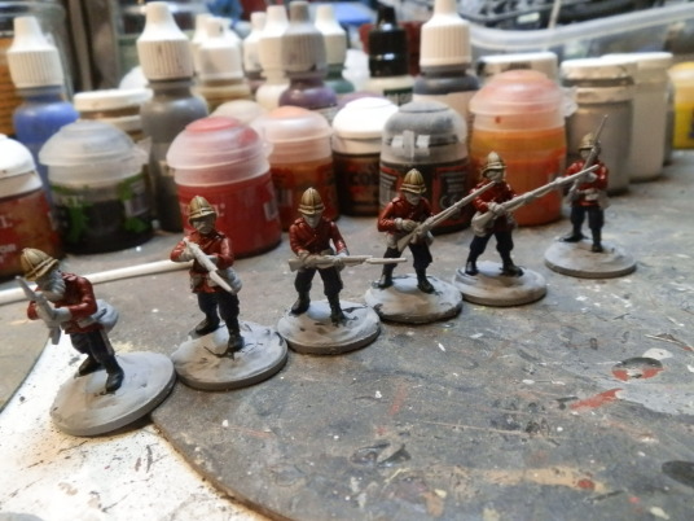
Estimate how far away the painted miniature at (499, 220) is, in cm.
14.9
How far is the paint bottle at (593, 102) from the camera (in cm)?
22.8
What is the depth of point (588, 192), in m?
0.158
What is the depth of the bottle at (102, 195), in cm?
21.1
